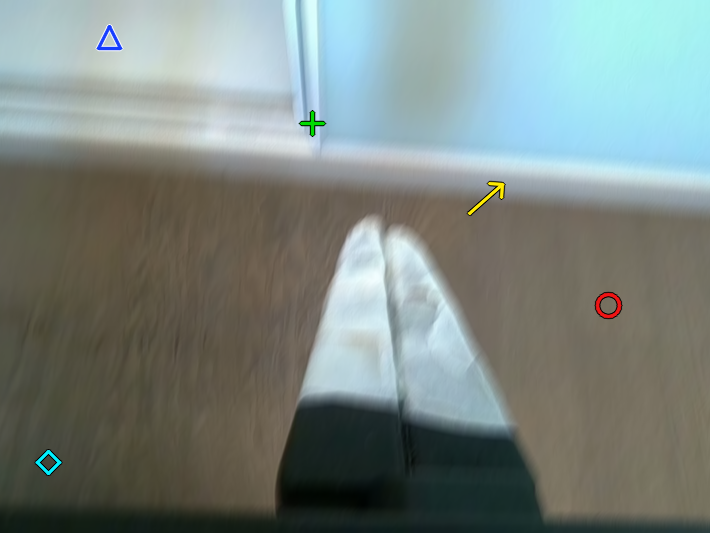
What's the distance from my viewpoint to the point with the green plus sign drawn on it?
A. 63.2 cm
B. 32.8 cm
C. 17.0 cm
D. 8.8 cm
A. 63.2 cm
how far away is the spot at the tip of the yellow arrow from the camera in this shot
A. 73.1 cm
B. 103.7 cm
A. 73.1 cm
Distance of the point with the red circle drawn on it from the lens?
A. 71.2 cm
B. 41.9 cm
A. 71.2 cm
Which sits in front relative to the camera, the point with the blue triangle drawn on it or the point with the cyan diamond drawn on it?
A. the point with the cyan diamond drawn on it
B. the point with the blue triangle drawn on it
A. the point with the cyan diamond drawn on it
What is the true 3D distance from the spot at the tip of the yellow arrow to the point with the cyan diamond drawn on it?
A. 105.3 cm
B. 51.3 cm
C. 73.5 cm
C. 73.5 cm
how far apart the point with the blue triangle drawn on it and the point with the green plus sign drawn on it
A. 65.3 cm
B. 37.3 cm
B. 37.3 cm
